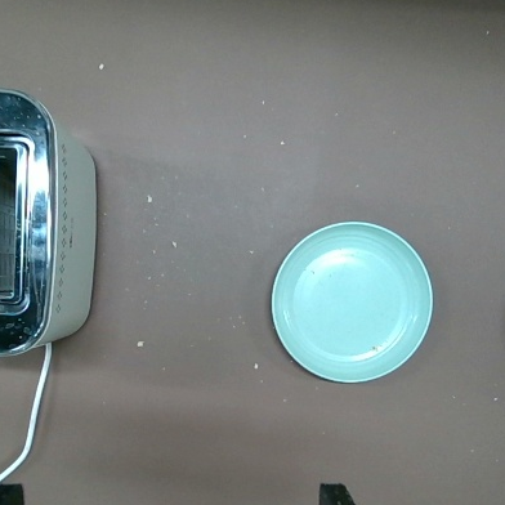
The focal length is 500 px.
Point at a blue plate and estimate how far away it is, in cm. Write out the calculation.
Pixel: (351, 290)
Endpoints: (272, 302), (432, 302)
Size in the image = 432 - 272 = 160 px
True size ≈ 19.7 cm
Depth = focal length * true size / size in the image = 500 * 19.7 / 160 = 61.6 cm
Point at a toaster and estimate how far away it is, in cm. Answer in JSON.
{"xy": [27, 177], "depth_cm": 45.5}
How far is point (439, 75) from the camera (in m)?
0.616
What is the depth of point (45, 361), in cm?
64.0
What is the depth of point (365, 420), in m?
0.641
